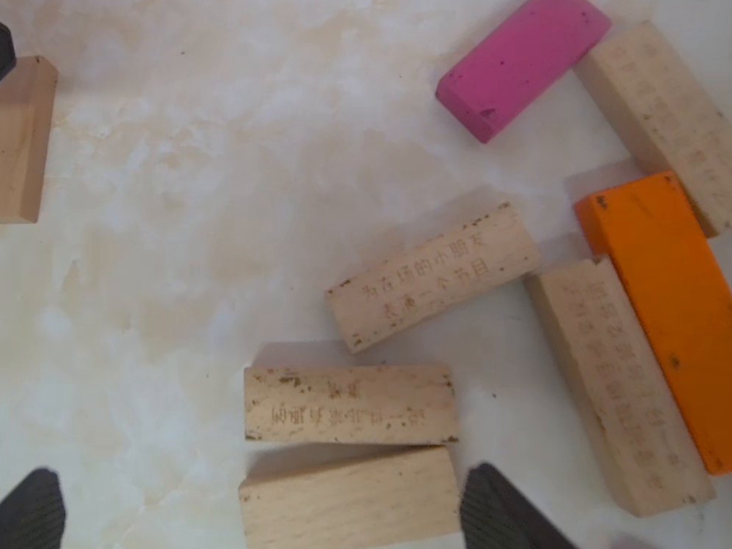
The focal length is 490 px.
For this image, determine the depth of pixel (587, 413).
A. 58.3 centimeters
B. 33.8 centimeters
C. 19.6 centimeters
C
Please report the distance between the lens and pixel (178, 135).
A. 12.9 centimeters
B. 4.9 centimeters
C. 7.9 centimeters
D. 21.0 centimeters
D
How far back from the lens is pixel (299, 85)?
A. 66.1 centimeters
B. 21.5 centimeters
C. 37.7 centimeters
B
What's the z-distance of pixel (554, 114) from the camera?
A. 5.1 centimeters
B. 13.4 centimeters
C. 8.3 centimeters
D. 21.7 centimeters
D
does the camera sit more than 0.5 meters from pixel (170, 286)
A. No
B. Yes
A
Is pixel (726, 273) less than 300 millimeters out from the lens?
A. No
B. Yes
B
